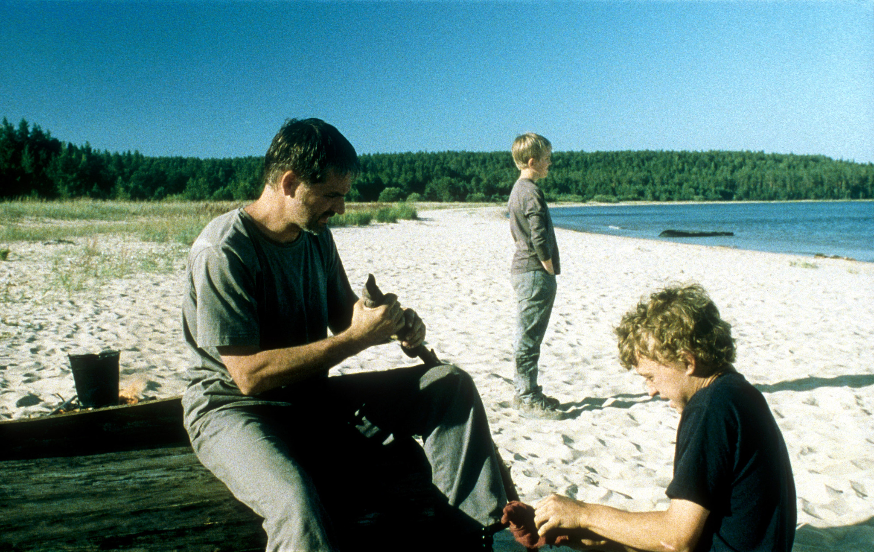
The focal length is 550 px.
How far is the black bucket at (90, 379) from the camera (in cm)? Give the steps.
Edge pixels: (93, 353), (93, 407)
Physical size ≈ 29.4 cm
Size in the image = 407 − 353 = 54 px
Distance from the camera = focal length × physical size ÷ size in the image = 550 × 29.4 ÷ 54 = 299.4 cm
